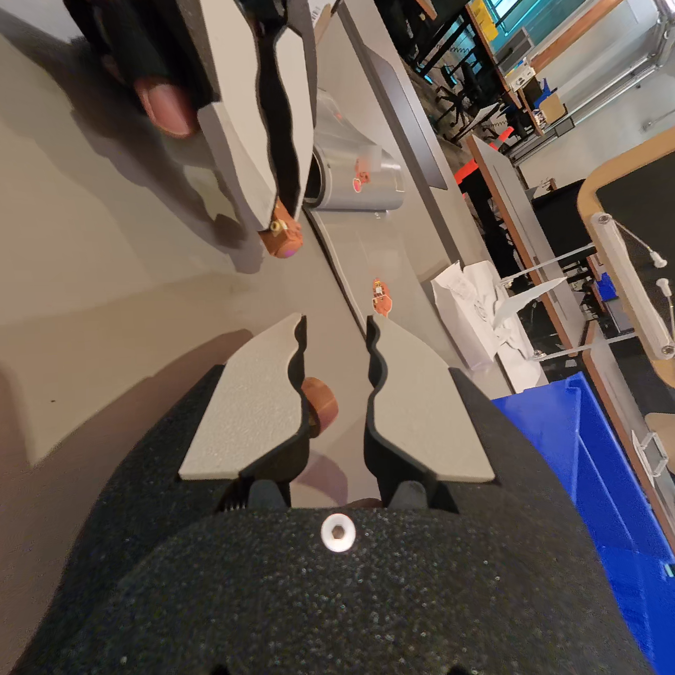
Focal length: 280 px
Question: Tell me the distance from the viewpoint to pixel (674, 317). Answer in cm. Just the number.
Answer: 37.0

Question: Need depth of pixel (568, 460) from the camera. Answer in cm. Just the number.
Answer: 18.3

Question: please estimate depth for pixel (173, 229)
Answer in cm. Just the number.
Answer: 16.7

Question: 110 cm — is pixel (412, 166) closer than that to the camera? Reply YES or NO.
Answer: YES.

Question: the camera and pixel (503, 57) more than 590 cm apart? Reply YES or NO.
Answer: NO.

